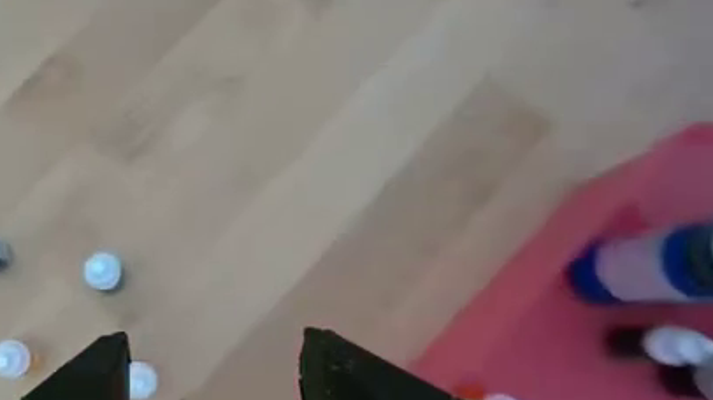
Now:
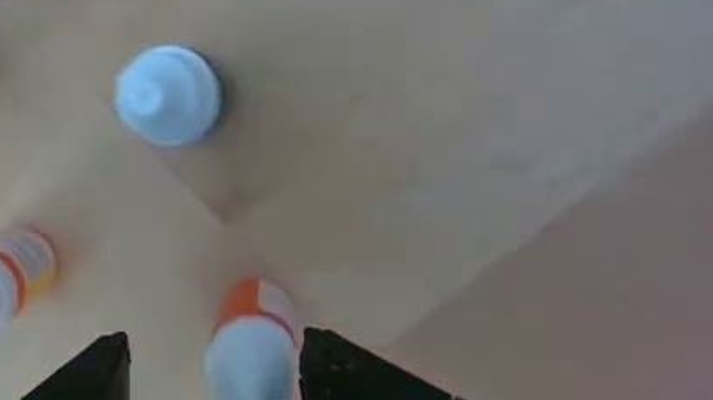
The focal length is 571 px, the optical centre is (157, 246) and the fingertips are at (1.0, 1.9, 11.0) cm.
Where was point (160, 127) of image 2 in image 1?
[103, 276]
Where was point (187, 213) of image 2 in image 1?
[107, 324]
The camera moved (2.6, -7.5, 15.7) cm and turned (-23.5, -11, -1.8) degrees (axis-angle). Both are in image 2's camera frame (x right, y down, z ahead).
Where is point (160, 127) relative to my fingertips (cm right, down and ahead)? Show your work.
In image 1: (103, 276)
Lens distortion: small
With the camera's turn undone = (103, 276) rotated by (23.5, 11, 1.8) degrees = (218, 32)
Shift in y = 32 - 127 = -95 px
Pixels from centre = 32 - 246 = -214 px
Depth = (focal length * move down - pixels from centre * move ahead) / shift = (571 * (-7.5) - (-214) * 15.7) / (-95) = (-4282.5 - (-3359.8)) / (-95) = -922.7 / (-95) = 9.7 cm
Right of the camera = (x - centre x) * depth / focal length = (160 - 157) * 9.7 / 571 = 0.1 cm
Down from the camera = (y - centre y) * depth / focal length = (127 - 246) * 9.7 / 571 = -2.0 cm
Offset = (right, down, depth) - fingertips = (0.1, -2.0, 9.7) - (1.0, 1.9, 11.0) = (-0.9, -3.9, -1.3) cm
If I closed now, would that point be between the fingertips? no
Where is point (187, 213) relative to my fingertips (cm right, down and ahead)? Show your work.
In image 1: (107, 324)
Lens distortion: small
With the camera's turn undone = (107, 324) rotated by (23.5, 11, 1.8) degrees = (220, 85)
Shift in y = 85 - 213 = -128 px
Pixels from centre = 85 - 246 = -161 px
Depth = (focal length * move down - pixels from centre * move ahead) / shift = (571 * (-7.5) - (-161) * 15.7) / (-128) = (-4282.5 - (-2527.7)) / (-128) = -1754.8 / (-128) = 13.7 cm
Right of the camera = (x - centre x) * depth / focal length = (187 - 157) * 13.7 / 571 = 0.7 cm
Down from the camera = (y - centre y) * depth / focal length = (213 - 246) * 13.7 / 571 = -0.8 cm
Offset = (right, down, depth) - fingertips = (0.7, -0.8, 13.7) - (1.0, 1.9, 11.0) = (-0.3, -2.7, 2.7) cm
If I closed now, would that point be between the fingertips? no
